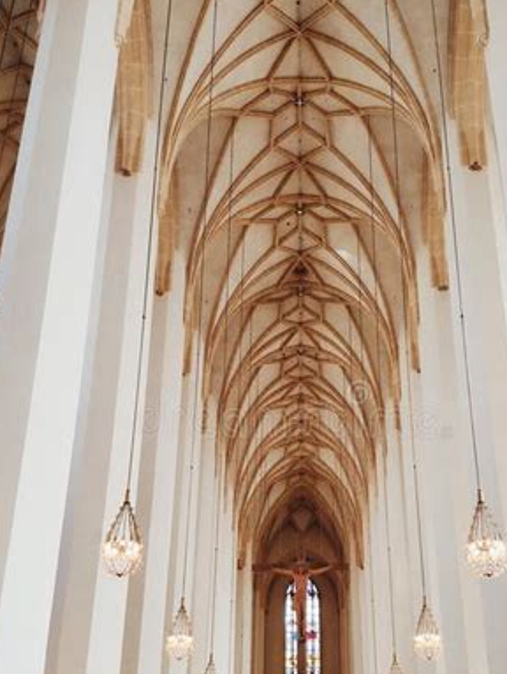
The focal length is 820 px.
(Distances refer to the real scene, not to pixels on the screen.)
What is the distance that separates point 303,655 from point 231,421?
15.3 meters

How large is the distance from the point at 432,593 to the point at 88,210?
35.6 feet

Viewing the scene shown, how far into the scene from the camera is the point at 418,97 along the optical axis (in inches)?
584

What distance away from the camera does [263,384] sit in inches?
1043

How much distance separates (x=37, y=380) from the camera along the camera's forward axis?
763 centimetres

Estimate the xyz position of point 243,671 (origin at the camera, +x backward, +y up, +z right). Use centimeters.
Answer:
(-2991, -1261, -38)

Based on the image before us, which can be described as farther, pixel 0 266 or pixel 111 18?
pixel 111 18

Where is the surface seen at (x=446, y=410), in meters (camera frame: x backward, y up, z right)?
(-14.32, -1.31, 3.43)

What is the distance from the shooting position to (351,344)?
23929 millimetres

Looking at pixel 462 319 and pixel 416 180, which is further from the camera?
pixel 416 180

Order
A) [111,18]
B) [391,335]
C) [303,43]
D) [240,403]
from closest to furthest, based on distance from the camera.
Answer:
[111,18], [303,43], [391,335], [240,403]

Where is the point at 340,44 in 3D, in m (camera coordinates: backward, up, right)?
(-15.72, 5.42, 1.64)

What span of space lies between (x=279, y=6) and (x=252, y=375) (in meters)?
12.2

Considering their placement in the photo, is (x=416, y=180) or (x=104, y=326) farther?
(x=416, y=180)

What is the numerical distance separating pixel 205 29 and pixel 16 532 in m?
10.6

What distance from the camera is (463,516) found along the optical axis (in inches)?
496

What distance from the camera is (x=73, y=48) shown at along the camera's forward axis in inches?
380

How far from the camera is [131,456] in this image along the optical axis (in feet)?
36.7

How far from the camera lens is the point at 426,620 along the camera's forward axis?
13738 mm

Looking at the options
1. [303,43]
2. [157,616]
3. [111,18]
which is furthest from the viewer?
[303,43]

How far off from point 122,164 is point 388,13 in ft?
17.6

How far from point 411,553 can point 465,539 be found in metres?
6.09

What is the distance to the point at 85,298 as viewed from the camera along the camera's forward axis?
872 centimetres
